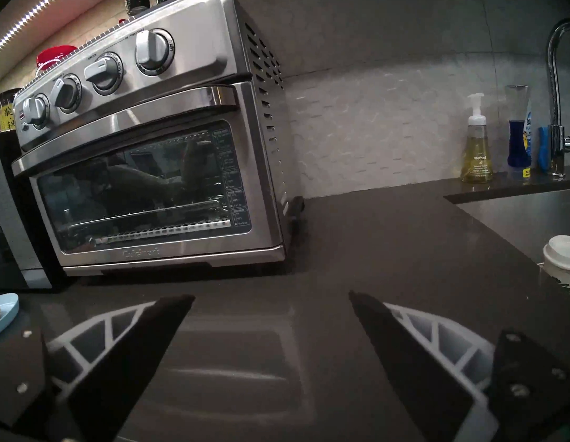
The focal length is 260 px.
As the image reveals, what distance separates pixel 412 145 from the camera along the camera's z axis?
612mm

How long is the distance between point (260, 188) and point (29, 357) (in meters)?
0.255

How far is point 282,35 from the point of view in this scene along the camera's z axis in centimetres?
55.9

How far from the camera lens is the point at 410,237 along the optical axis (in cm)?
37.8

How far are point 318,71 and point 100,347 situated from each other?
0.657m

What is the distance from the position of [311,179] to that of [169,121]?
462 millimetres

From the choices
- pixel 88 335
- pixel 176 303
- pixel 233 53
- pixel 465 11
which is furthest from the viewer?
pixel 465 11

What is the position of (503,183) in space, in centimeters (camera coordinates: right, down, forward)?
(49.9, -8.7, 53.1)

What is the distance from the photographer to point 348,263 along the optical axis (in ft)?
1.123

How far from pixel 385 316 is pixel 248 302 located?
227 millimetres

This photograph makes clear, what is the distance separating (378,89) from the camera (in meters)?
0.579

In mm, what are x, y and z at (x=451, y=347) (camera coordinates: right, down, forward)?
(52, 39, 73)

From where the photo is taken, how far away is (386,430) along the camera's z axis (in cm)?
13.9

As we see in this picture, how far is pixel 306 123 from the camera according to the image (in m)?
0.624

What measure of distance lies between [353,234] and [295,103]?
0.366 m

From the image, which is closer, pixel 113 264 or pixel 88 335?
pixel 88 335

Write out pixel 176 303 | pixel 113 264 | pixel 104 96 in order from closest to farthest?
pixel 176 303 < pixel 104 96 < pixel 113 264

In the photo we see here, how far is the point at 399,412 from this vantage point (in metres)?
0.149

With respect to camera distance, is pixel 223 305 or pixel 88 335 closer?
pixel 88 335

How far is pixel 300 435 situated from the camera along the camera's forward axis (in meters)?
0.146

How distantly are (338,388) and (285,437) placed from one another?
0.169 ft

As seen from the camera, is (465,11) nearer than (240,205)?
No

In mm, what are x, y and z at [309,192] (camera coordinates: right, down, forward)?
(67, -76, 684)
